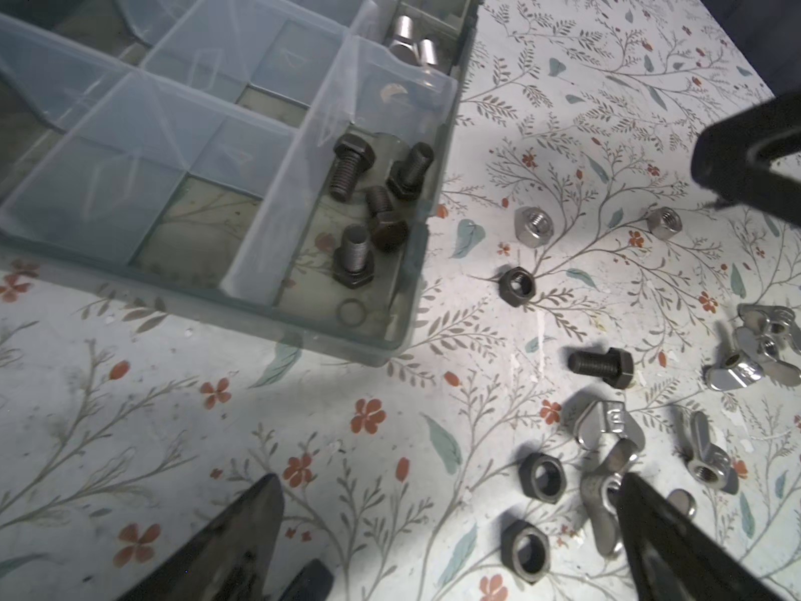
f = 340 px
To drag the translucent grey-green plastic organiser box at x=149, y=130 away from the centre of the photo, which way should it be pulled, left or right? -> left
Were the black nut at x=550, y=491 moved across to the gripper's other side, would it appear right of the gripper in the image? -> no
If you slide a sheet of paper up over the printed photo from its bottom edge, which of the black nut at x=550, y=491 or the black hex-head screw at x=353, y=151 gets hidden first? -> the black nut
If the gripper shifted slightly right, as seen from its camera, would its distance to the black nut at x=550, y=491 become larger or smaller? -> smaller
